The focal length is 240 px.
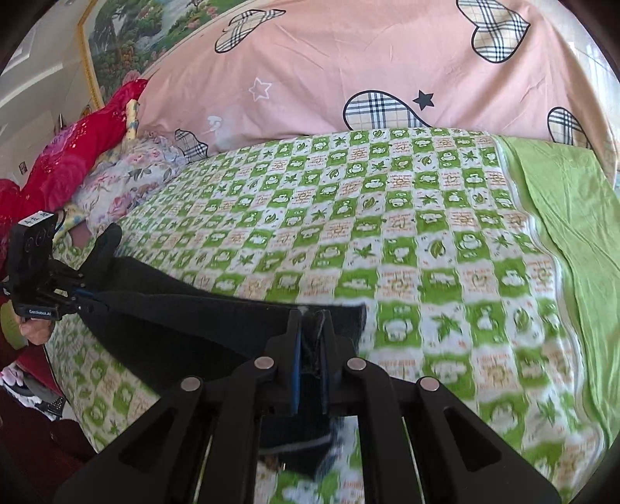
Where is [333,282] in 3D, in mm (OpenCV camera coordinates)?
(27, 27, 242)

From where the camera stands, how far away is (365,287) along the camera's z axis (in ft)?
0.733

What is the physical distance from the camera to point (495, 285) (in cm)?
17.0

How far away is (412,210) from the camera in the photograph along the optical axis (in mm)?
281

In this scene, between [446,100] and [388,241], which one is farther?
[446,100]

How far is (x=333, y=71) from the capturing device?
38.8 centimetres

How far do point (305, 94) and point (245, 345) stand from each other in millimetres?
500

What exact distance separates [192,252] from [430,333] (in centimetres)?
35.6

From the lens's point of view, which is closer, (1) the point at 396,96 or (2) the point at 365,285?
(2) the point at 365,285

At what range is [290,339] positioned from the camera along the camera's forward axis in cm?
9.8

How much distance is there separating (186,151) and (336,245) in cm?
65.5

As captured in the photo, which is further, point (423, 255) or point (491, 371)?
point (423, 255)

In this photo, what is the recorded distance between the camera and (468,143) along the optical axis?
0.316 metres

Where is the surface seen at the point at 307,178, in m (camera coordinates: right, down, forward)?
(0.000, -0.140, 0.418)

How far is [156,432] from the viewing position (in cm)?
4.5

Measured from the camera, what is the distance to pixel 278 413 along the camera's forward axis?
0.217ft

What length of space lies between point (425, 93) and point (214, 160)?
1.799ft
